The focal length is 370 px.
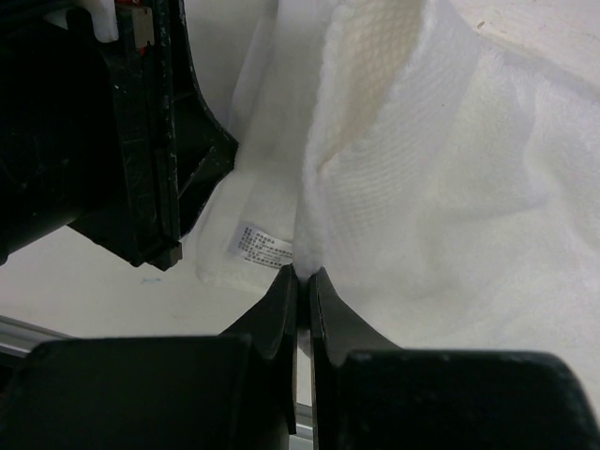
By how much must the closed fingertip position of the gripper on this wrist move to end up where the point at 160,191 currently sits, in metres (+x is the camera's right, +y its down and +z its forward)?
(-0.050, -0.032, -0.020)

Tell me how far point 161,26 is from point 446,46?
0.143 meters

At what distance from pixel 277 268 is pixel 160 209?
0.136 m

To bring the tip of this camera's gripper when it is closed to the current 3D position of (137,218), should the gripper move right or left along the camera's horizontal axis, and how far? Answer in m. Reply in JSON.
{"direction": "left", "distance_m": 0.055}

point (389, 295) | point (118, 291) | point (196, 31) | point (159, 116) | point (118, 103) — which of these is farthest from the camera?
point (118, 291)

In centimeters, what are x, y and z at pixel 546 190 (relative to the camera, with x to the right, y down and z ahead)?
(14.3, -2.4, 21.9)

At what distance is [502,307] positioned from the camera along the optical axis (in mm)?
250

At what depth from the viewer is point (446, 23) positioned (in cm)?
18.0

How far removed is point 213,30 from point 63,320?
253 mm

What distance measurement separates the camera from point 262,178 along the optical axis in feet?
0.751

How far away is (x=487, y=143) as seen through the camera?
0.207 m

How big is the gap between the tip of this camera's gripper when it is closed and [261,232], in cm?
10.5

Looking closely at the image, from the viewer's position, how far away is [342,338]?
0.077m

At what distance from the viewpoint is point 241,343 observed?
0.123 feet

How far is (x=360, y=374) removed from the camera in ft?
0.109

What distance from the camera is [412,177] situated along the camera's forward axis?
21.1 cm

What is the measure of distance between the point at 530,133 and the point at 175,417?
233 mm

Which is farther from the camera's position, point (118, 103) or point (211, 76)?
point (211, 76)

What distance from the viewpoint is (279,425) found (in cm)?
6.8

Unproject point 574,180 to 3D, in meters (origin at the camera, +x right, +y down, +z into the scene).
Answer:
(0.158, -0.030, 0.216)

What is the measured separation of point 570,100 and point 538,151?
0.097ft

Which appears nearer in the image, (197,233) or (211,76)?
(211,76)

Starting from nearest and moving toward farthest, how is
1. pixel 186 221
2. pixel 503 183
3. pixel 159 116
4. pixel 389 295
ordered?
pixel 159 116 → pixel 186 221 → pixel 503 183 → pixel 389 295

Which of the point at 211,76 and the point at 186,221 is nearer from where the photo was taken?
the point at 186,221

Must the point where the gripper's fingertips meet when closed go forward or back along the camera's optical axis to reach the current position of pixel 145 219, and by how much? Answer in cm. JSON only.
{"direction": "back", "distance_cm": 2.4}

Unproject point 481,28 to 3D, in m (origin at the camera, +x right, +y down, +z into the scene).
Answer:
(0.090, -0.104, 0.188)

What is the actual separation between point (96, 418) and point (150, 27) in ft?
0.328
